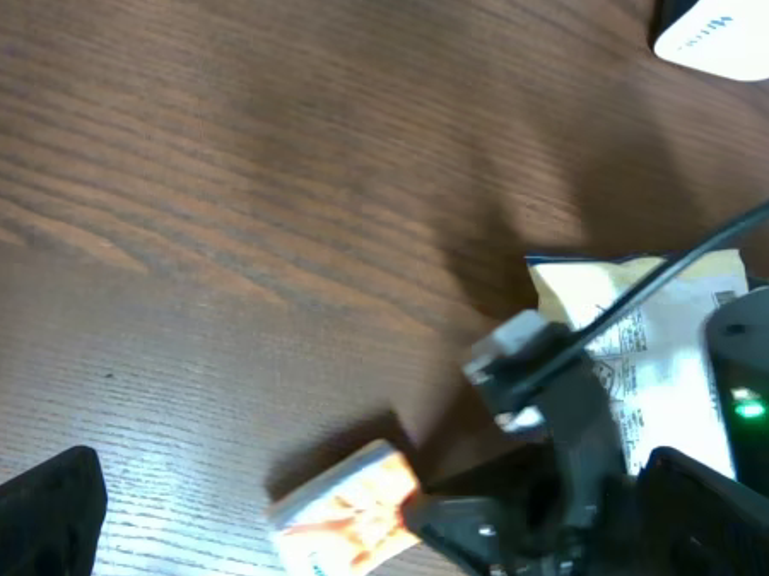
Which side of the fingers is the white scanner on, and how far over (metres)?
0.208 m to the right.
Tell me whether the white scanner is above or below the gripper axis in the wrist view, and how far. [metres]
0.068 m up.
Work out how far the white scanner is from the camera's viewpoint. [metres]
About 0.300 m.
